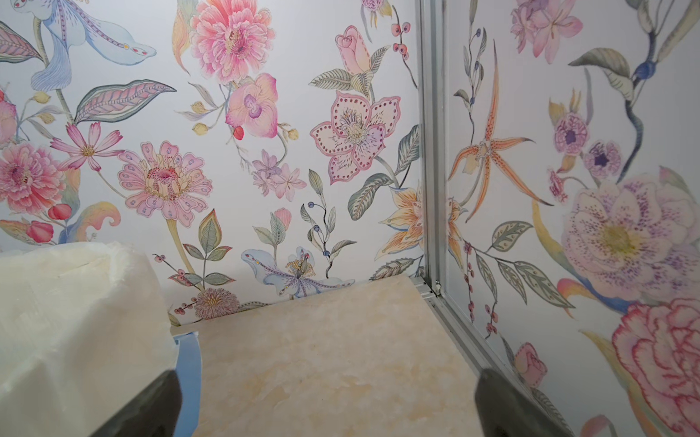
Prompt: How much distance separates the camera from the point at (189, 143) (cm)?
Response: About 49.7 centimeters.

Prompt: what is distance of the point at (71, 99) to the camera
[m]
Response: It's about 0.441 meters away.

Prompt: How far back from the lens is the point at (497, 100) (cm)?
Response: It's about 41.9 centimeters away.

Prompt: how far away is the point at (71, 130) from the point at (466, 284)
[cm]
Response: 73.1 centimeters or so.

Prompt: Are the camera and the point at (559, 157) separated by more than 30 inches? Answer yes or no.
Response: no

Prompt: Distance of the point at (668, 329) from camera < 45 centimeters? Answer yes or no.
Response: yes

